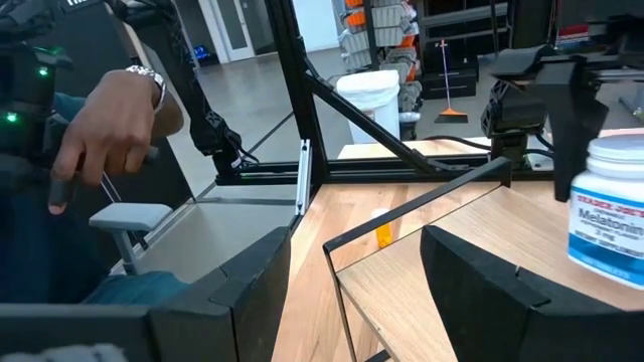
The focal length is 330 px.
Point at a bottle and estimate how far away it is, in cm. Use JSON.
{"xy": [607, 191], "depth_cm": 18.3}
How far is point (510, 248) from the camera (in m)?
0.255
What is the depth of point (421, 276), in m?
0.251
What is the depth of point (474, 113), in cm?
277.3
